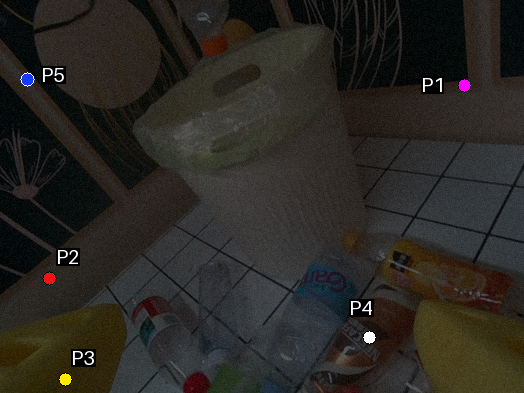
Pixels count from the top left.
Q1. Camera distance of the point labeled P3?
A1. 0.07m.

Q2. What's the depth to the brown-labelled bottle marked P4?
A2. 0.34m.

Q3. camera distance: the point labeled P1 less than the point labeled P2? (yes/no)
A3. Yes.

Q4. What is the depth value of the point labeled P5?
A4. 0.62m.

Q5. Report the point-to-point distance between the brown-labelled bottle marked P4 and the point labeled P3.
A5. 0.33m.

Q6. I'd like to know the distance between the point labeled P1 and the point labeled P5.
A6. 0.79m.

